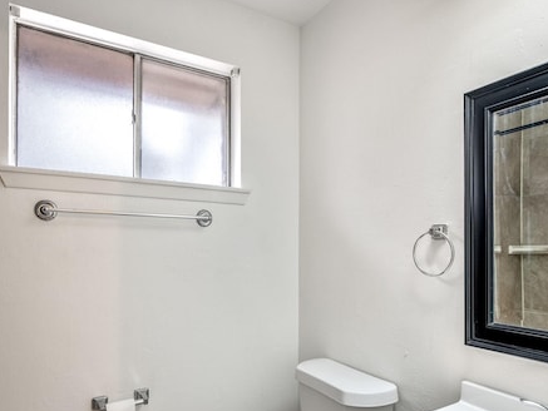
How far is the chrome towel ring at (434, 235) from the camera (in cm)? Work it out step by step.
Edge pixels: (434, 224), (434, 277)
Real size ≈ 18.0 cm
Apparent size = 277 - 224 = 53 px
Focal length ≈ 370 px
Distance from the camera = focal length · real size / apparent size = 370 · 18.0 / 53 = 125.7 cm
